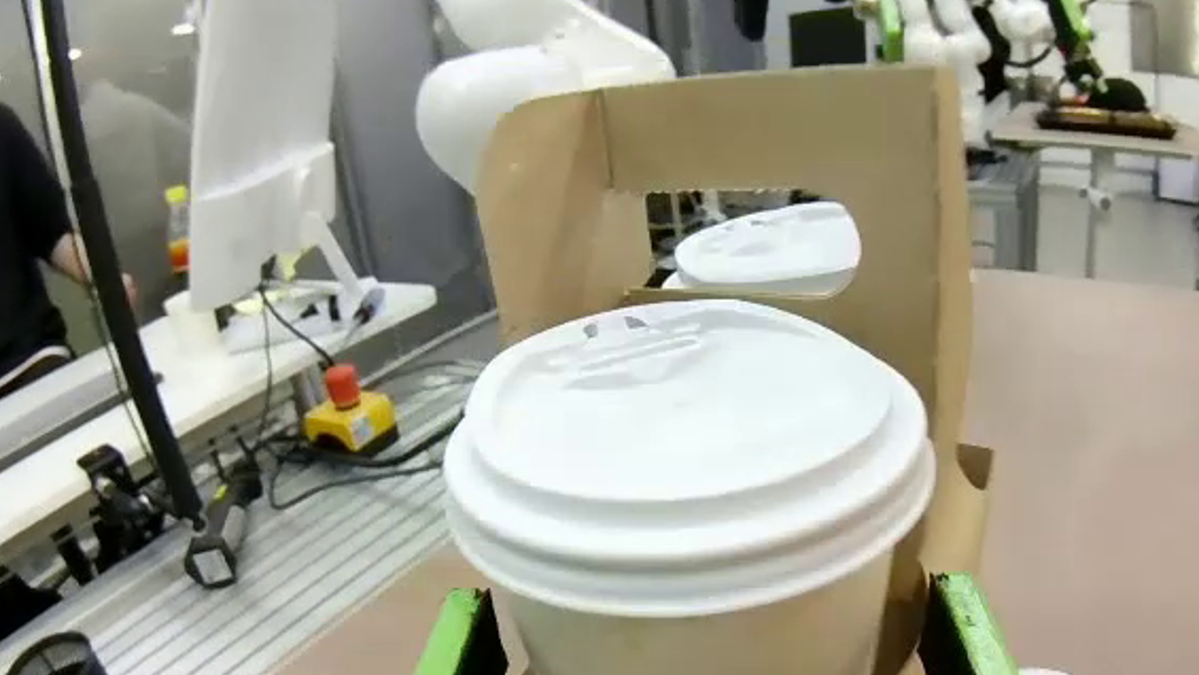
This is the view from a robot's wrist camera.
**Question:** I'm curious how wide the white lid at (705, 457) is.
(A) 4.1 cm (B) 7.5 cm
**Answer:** (B)

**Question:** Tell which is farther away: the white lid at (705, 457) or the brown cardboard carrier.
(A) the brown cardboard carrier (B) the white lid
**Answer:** (A)

